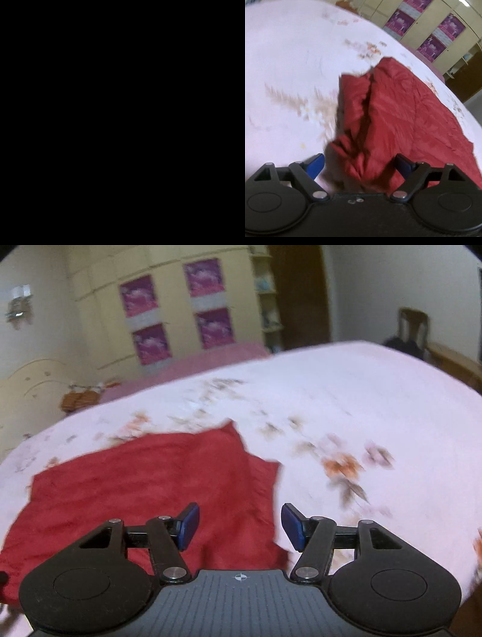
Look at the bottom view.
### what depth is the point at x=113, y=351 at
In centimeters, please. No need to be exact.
206 centimeters.

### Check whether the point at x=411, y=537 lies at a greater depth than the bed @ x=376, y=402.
No.

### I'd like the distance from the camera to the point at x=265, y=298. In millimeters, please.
2397 millimeters.

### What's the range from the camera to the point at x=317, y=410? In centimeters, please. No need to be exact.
43 centimeters.

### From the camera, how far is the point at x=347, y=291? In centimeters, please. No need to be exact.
216 centimeters.

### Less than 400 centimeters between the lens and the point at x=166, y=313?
Yes.

